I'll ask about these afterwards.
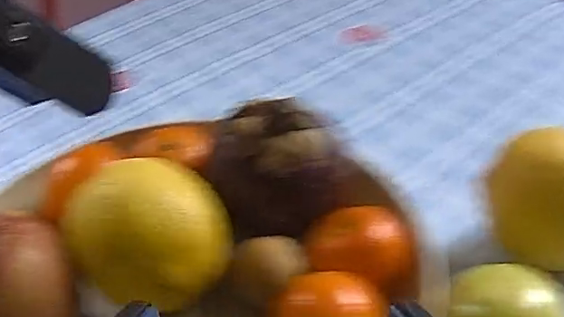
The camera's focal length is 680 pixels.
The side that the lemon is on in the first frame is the left.
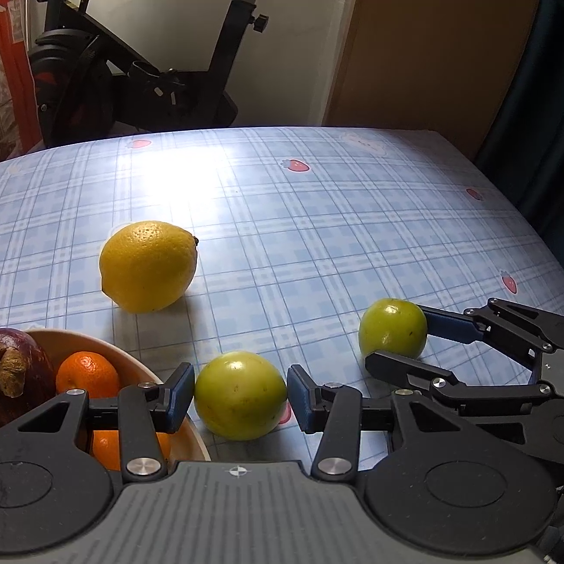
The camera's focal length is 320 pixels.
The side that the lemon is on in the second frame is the left.
